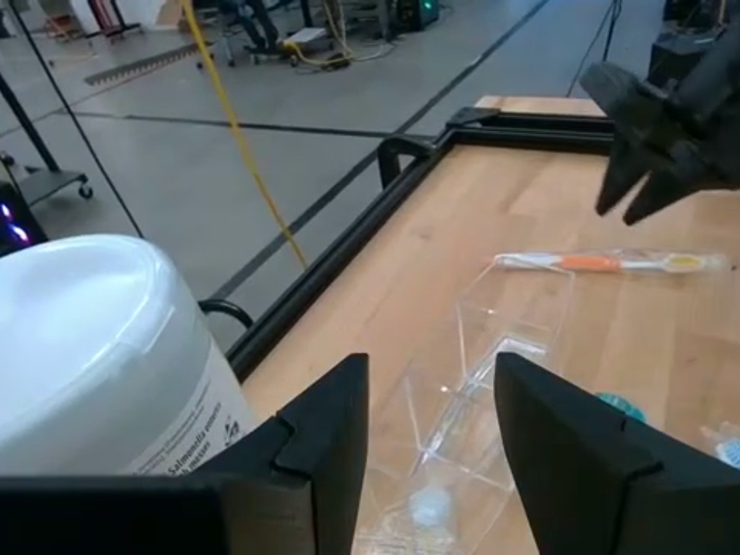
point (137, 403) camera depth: 13.9 cm
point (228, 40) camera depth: 488.5 cm
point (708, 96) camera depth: 30.4 cm
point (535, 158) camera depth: 62.0 cm
